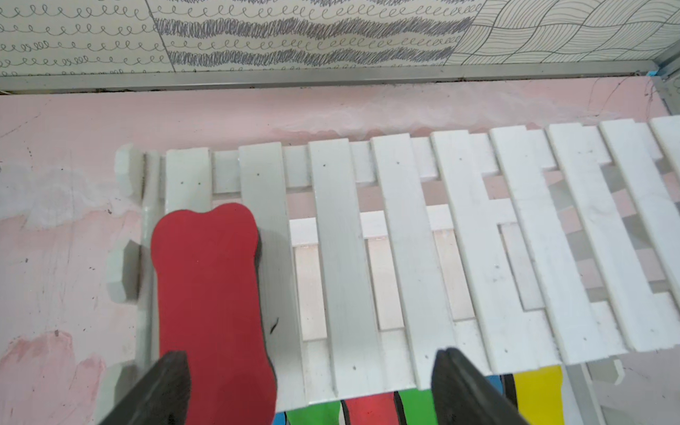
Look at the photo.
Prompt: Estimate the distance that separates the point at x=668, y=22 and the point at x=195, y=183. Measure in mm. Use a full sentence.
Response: The real-world distance between the point at x=668, y=22 and the point at x=195, y=183 is approximately 718 millimetres.

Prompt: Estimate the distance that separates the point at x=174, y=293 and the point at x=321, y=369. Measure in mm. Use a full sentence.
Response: The real-world distance between the point at x=174, y=293 and the point at x=321, y=369 is approximately 61 millimetres.

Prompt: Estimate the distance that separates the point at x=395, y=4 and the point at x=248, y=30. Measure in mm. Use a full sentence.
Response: The real-world distance between the point at x=395, y=4 and the point at x=248, y=30 is approximately 187 millimetres.

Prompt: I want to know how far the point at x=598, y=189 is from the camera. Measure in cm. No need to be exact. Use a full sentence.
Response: The distance between the lens and the point at x=598, y=189 is 18 centimetres.

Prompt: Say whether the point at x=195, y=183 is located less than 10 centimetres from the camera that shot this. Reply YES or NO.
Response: NO

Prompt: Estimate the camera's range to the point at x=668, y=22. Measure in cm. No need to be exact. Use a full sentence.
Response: The range from the camera to the point at x=668, y=22 is 54 centimetres.

